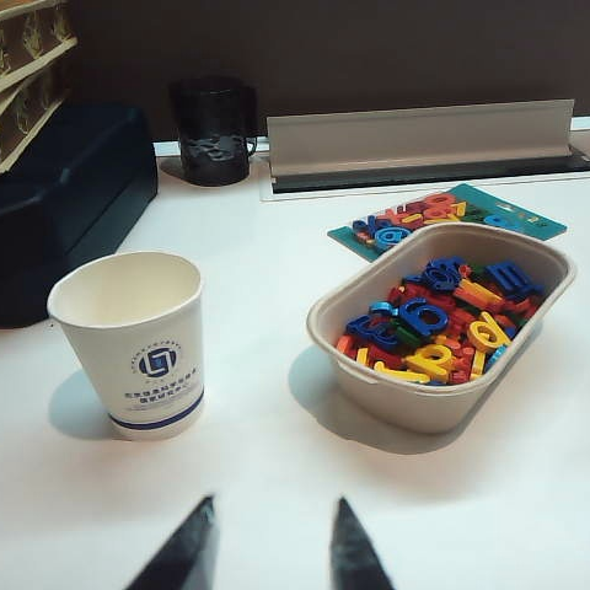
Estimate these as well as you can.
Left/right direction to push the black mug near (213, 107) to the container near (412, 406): right.
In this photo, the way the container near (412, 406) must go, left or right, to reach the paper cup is left.
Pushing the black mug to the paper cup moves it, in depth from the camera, closer
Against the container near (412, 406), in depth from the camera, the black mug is farther.
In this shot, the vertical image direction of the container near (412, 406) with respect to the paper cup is down.
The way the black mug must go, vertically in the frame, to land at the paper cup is down.
